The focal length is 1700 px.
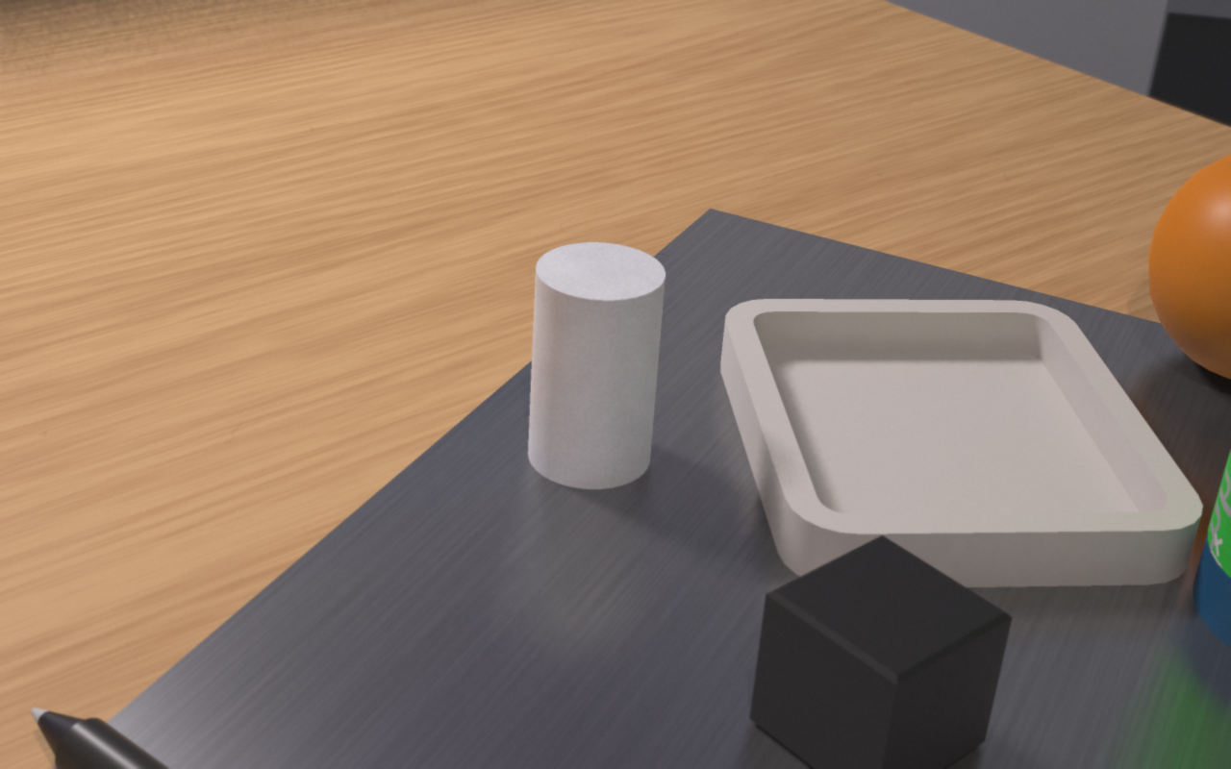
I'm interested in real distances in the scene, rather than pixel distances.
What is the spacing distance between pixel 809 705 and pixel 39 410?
21.3 cm

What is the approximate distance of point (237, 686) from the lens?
0.333 m

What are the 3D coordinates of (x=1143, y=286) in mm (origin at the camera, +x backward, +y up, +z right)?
(-521, 30, 161)

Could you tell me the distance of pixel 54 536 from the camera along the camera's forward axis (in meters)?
0.377

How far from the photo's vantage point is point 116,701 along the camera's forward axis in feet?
1.088

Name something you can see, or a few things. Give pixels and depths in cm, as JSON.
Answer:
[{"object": "cylinder", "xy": [594, 363], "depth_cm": 38.4}, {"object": "tray", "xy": [952, 442], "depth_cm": 42.4}]

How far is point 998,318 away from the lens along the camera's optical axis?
46.2cm

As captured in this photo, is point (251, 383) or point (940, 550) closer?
point (940, 550)

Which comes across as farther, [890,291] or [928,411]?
[890,291]

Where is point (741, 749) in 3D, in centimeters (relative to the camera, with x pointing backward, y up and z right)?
(-32.7, -7.0, 2.4)

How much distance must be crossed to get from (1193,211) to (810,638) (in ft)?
0.651

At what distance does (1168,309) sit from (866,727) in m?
0.197

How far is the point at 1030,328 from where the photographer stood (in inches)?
18.24

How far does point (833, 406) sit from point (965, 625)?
131mm

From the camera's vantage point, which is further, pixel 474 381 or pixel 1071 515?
pixel 474 381

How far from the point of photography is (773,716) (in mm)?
327

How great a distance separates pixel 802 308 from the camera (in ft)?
1.498

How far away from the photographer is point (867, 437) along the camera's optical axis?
0.423 m
